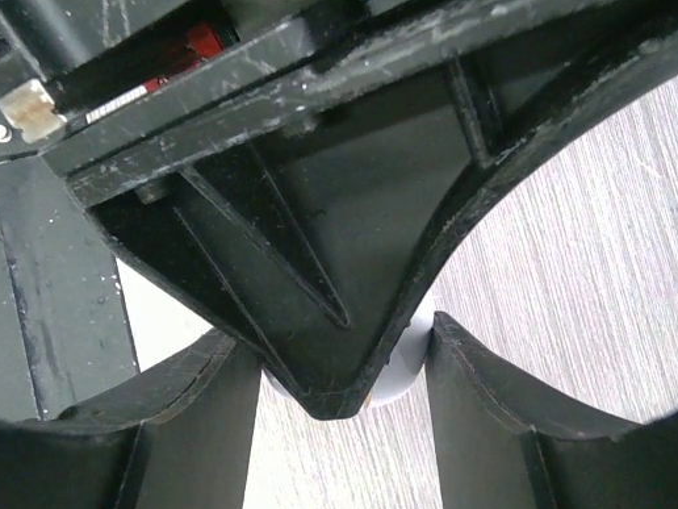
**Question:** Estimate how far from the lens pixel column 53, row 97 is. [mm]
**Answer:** roughly 70 mm

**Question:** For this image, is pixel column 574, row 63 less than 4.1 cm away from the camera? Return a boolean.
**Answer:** false

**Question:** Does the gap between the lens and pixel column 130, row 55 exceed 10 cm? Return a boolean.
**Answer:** false

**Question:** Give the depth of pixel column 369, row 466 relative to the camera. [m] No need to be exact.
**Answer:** roughly 0.33 m

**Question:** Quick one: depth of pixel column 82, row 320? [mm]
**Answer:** roughly 317 mm

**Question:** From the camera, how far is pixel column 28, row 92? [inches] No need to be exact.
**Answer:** roughly 3 in

